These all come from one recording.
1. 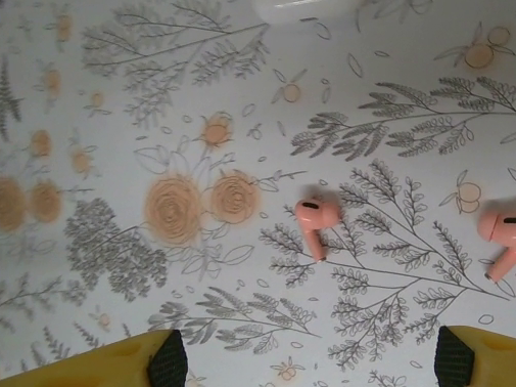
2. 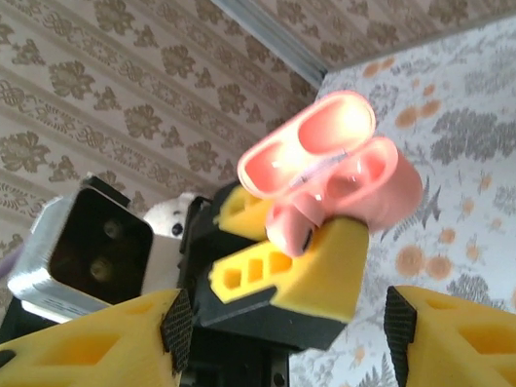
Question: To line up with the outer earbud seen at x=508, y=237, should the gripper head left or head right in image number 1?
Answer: Right.

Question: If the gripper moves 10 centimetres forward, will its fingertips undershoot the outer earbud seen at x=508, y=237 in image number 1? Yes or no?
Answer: No.

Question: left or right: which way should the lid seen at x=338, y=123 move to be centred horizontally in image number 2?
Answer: Left.

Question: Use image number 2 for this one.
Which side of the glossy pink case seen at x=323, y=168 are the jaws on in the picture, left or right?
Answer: Left.

